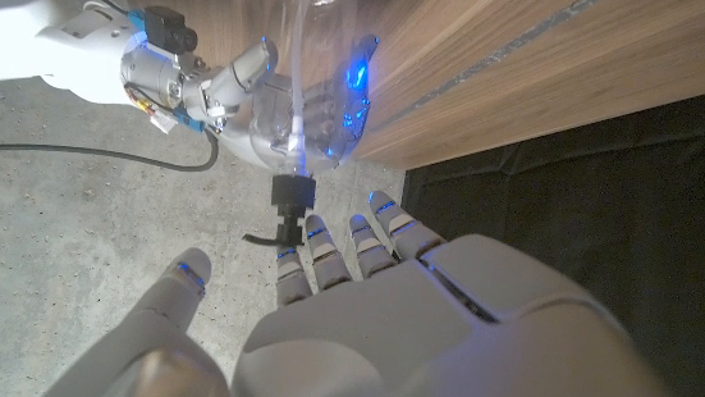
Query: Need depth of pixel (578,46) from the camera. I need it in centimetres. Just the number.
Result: 35.0
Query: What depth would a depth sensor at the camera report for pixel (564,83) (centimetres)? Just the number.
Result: 41.0
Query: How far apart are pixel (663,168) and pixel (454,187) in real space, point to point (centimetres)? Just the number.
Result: 39.0
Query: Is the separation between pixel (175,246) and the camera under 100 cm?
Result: yes
